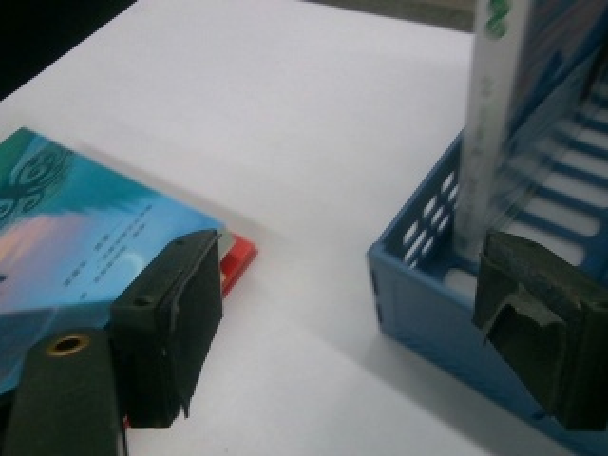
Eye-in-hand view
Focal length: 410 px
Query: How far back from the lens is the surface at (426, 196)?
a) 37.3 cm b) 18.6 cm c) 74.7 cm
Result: b)
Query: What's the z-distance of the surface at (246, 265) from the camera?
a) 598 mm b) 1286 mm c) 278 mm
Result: c)
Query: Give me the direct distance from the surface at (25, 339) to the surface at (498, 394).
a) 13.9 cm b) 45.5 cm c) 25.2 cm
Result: c)
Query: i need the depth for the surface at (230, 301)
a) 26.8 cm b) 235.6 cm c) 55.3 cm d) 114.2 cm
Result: a)
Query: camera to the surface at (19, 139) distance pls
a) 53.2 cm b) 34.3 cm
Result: b)
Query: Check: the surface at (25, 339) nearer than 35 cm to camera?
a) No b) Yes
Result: b)
